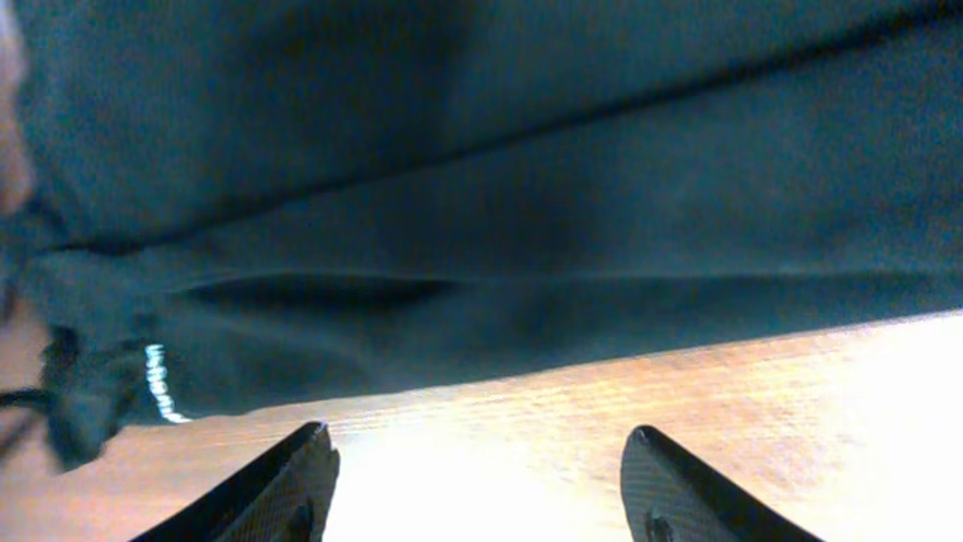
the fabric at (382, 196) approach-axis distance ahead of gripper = 134 mm
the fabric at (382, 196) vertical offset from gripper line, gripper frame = 12 mm up
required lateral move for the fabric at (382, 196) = Left
